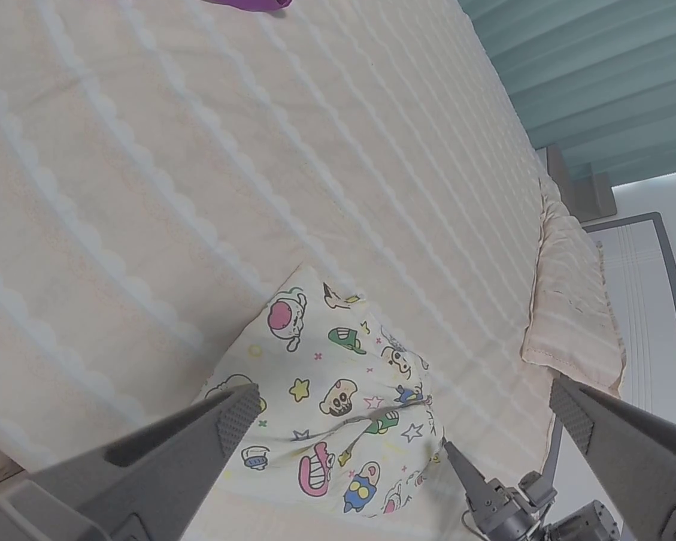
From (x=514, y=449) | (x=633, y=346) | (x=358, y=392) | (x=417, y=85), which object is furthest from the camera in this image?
(x=633, y=346)

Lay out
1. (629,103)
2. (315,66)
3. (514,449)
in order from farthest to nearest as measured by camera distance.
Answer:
(629,103) → (514,449) → (315,66)

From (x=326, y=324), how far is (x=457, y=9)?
1123mm

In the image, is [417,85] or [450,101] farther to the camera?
[450,101]

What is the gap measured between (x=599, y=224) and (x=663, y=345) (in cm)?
69.5

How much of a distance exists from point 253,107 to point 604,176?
1788 millimetres

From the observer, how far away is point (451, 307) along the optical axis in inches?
19.60

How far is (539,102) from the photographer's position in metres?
1.135

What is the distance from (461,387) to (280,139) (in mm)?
466

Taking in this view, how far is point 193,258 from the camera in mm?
268

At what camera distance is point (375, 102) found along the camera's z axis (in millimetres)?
443

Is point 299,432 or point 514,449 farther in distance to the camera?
point 514,449

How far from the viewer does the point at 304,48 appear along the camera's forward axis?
1.199ft

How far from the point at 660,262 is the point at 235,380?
142.9 cm

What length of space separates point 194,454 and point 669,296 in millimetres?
1353

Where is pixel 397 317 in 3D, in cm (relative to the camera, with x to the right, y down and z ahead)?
(8.0, 6.5, 41.6)

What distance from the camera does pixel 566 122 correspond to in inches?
45.26

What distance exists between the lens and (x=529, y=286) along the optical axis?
0.751m

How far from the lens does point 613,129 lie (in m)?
1.038

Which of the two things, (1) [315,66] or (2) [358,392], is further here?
(1) [315,66]

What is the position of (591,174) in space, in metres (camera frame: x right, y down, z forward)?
(1.338, -0.495, 1.250)

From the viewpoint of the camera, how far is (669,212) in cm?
87.8

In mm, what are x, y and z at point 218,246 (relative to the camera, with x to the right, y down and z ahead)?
(-110, -20, 283)
